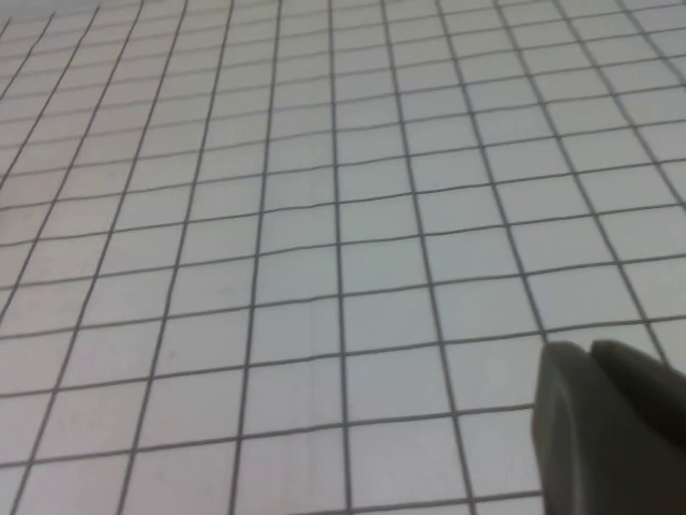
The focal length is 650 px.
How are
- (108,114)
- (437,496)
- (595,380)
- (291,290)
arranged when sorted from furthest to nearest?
(108,114) → (291,290) → (437,496) → (595,380)

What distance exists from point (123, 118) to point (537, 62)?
31.7cm

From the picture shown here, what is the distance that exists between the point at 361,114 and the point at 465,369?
0.766 feet

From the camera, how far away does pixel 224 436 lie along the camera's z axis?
0.953 feet

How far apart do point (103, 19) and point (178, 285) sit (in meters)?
0.404

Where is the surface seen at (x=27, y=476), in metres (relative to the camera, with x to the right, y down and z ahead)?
(-0.136, 0.094, 0.289)

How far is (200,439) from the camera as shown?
291 mm

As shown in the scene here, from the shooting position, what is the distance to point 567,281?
331mm

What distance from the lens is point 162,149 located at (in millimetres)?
467

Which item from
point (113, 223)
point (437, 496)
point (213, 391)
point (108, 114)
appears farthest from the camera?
point (108, 114)

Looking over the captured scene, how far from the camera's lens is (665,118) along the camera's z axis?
16.46 inches

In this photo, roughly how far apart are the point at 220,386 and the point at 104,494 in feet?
0.219

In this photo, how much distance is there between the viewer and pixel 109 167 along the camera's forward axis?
0.458m

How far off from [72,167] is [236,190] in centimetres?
13.1

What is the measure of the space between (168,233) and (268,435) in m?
0.163

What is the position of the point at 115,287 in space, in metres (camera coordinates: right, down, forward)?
(-0.125, 0.013, 0.371)

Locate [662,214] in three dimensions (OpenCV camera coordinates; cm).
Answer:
(17.9, -2.8, 35.7)

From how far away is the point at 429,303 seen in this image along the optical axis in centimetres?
33.2

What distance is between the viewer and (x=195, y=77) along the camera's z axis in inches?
21.14

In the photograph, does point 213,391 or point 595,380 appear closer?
point 595,380

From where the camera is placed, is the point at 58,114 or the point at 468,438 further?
the point at 58,114

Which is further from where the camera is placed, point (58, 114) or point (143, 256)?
point (58, 114)

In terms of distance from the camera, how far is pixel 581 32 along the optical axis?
51.0 centimetres
